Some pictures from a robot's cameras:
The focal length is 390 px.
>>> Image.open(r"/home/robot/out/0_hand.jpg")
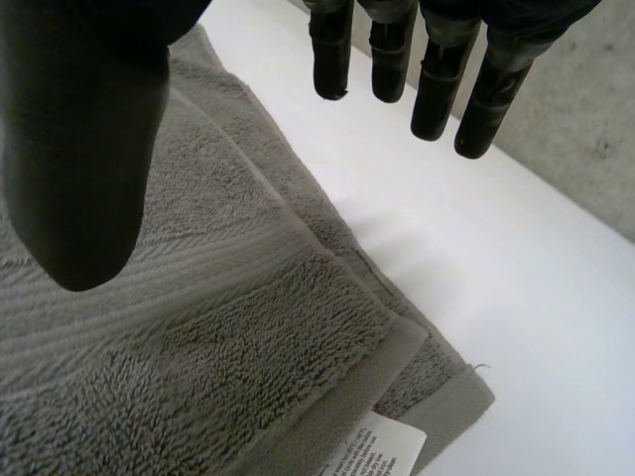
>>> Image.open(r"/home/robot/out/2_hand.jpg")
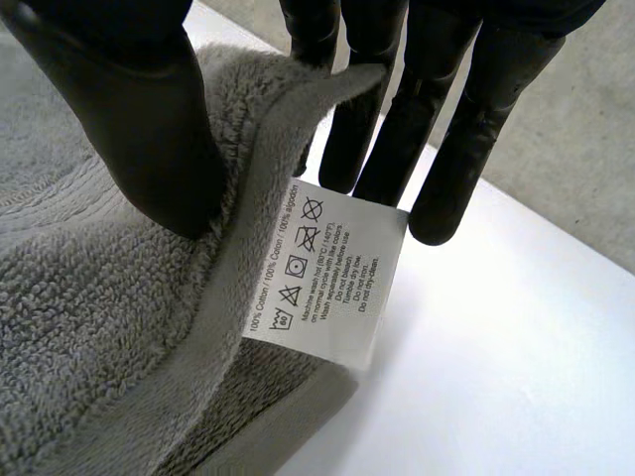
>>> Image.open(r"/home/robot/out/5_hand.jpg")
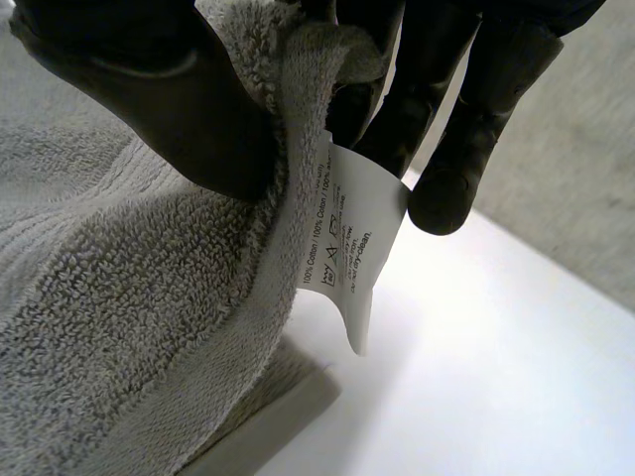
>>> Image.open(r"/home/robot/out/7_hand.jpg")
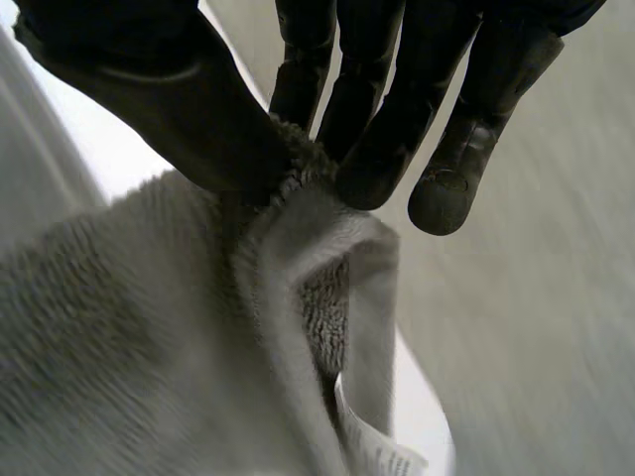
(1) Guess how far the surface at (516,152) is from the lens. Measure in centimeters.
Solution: 50.4 centimeters.
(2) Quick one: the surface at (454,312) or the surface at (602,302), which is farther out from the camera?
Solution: The surface at (454,312).
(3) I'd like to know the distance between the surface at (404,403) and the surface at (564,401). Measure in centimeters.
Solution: 21.8 centimeters.
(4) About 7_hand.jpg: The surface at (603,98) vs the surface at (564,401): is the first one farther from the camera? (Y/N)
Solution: N.
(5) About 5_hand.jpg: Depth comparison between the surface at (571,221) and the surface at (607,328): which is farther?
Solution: The surface at (571,221).
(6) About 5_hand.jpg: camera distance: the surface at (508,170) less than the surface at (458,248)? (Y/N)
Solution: N.
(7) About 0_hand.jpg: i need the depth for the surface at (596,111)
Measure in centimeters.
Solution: 49.4 centimeters.
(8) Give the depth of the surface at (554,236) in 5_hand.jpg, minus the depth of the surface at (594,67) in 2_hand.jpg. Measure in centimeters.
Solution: 9.6 centimeters.
